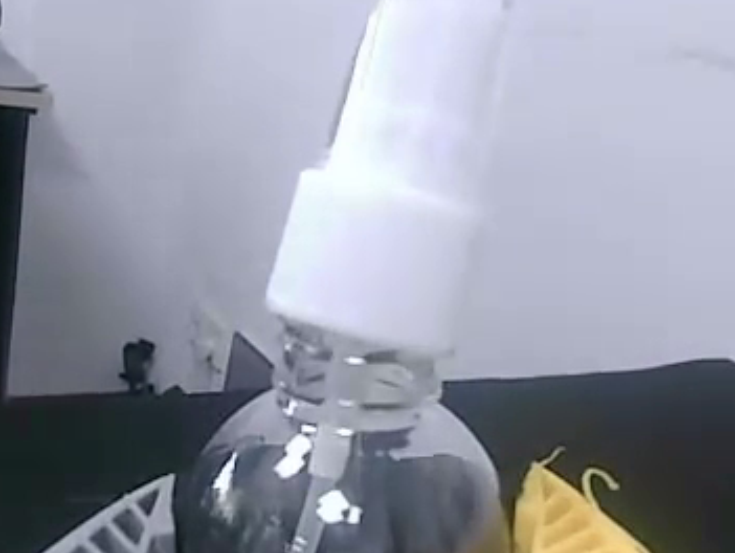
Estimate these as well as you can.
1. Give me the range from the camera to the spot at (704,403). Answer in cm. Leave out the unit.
72.4
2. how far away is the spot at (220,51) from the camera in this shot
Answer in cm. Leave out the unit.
151.1
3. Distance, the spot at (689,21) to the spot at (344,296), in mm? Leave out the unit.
763
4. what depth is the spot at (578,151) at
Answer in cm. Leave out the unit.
90.0
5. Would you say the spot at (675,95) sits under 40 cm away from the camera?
nope
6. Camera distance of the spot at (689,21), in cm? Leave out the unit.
80.1
